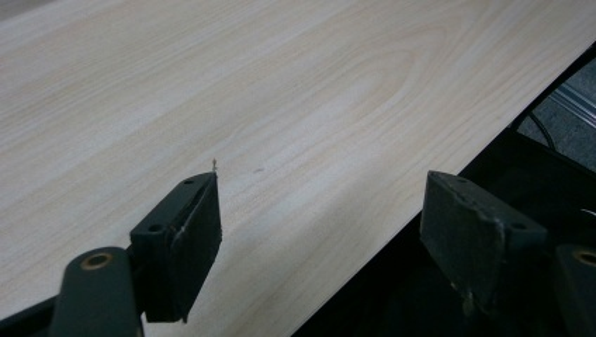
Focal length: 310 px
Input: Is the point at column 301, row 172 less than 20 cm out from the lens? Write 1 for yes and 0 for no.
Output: 1
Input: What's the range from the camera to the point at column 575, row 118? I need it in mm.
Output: 819 mm
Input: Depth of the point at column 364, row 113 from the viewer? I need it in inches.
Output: 6.0 in
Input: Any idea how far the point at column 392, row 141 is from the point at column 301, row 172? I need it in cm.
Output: 4.7 cm
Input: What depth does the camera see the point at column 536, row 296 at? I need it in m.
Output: 0.066 m
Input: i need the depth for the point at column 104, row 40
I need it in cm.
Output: 15.9 cm
